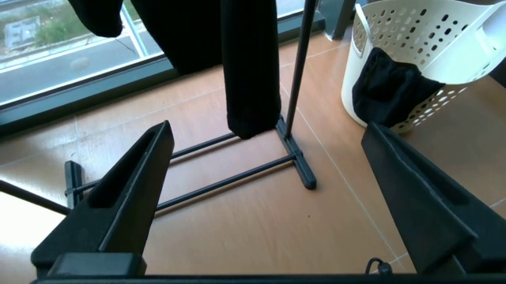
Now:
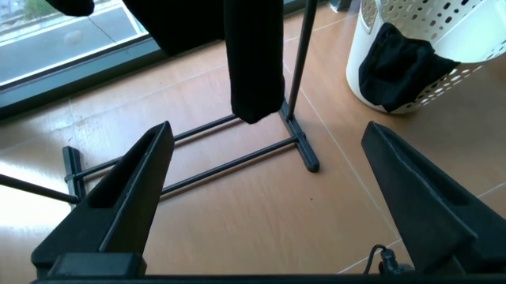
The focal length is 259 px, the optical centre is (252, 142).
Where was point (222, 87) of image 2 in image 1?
[222, 107]
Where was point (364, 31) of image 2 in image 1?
[356, 55]
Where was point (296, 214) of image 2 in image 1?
[293, 231]
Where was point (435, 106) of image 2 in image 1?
[426, 127]
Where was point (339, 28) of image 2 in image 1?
[334, 54]
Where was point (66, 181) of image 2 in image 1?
[66, 194]
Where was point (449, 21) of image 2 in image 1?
[435, 49]
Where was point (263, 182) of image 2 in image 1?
[261, 199]
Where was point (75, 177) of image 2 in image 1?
[75, 190]
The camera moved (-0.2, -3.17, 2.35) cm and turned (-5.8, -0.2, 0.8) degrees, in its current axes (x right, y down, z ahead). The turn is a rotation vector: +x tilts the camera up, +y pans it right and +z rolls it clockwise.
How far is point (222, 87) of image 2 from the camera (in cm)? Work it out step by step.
In image 1: (222, 107)
Lens distortion: small
Without the rotation = (222, 107) rotated by (5.8, 0.2, -0.8) degrees = (222, 80)
Shift in y = 80 − 87 = -7 px, too small to triangulate
Depth ≈ 101.9 cm
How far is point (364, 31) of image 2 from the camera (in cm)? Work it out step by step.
In image 1: (356, 55)
Lens distortion: small
Without the rotation = (356, 55) rotated by (5.8, 0.2, -0.8) degrees = (360, 23)
Shift in y = 23 − 31 = -8 px, too small to triangulate
Depth ≈ 74.0 cm
